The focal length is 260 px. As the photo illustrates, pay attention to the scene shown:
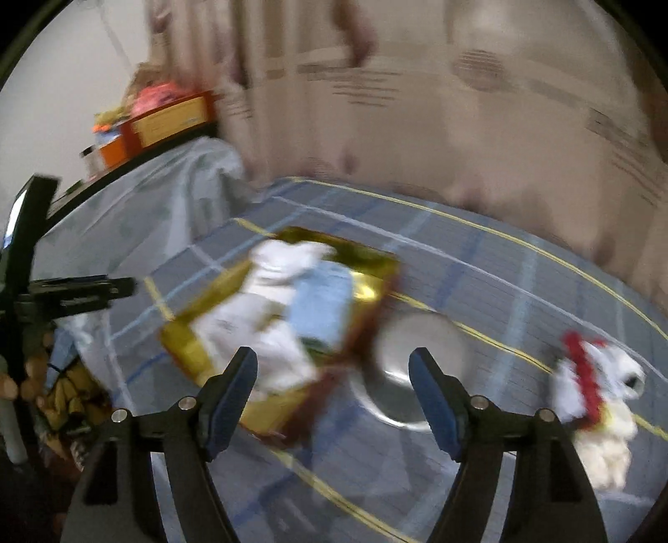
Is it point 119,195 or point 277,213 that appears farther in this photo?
point 119,195

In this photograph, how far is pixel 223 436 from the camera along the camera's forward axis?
6.8 centimetres

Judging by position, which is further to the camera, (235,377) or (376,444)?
(376,444)

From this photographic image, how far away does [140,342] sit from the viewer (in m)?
0.275

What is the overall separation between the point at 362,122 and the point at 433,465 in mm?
558

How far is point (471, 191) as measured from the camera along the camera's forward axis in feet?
1.311

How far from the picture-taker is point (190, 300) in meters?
0.333

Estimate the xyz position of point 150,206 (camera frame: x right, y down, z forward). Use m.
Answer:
(-0.594, -0.251, 0.655)

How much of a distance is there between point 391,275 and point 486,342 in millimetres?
134

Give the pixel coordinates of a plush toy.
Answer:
[597,401]

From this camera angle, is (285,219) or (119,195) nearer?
(285,219)

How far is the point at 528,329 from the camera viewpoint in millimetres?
244

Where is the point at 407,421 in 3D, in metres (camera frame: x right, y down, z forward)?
(0.065, 0.120, 0.194)

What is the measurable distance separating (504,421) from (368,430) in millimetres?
160

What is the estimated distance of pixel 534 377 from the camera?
0.199 m

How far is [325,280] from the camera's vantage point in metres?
0.288

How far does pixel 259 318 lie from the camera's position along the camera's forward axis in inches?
9.95

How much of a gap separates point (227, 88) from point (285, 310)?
0.577 meters
